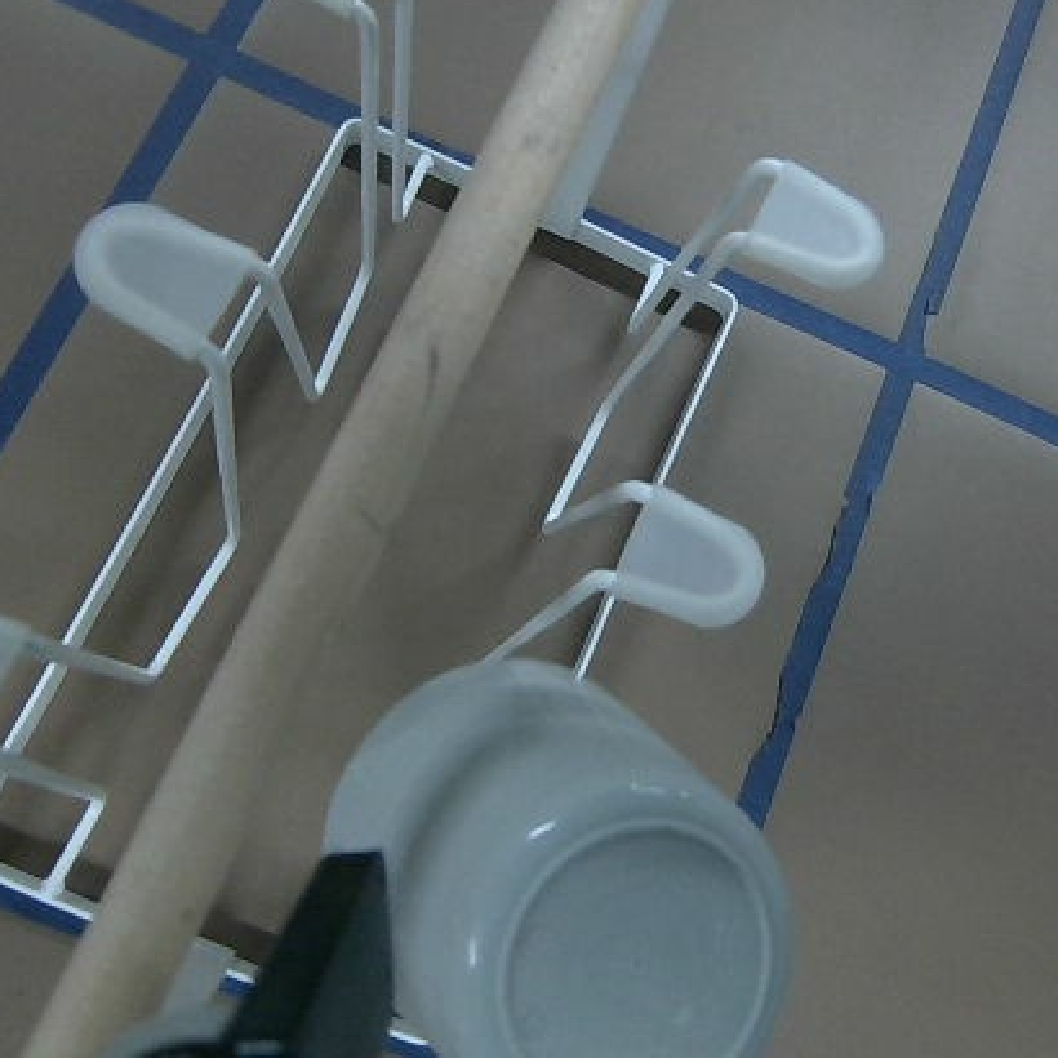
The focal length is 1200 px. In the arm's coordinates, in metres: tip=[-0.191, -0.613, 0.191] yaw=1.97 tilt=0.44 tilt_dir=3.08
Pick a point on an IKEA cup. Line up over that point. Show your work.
IKEA cup: pixel (589, 904)
Spot straight below the gripper: (706, 865)
Offset right in the image ≈ -0.018 m
Offset up in the image ≈ -0.004 m
Image right, in the arm's axes = (cos(yaw), sin(yaw)) = (cos(1.97), sin(1.97)) = (-0.389, 0.921)
Image up, in the arm's axes = (-sin(yaw), cos(yaw)) = (-0.921, -0.389)
Move = offset right * image right + offset up * image up = -0.018 * (-0.389, 0.921) + (-0.004) * (-0.921, -0.389) = (0.011, -0.015) m
Goal = tip + move = (-0.191, -0.613) + (0.011, -0.015) = (-0.180, -0.628) m
Distance to move = sqrt(0.011^2 + (-0.015)^2) = 0.019 m
Lined up to begin with (within 0.02 m)? 0.019 < 0.02, so yes
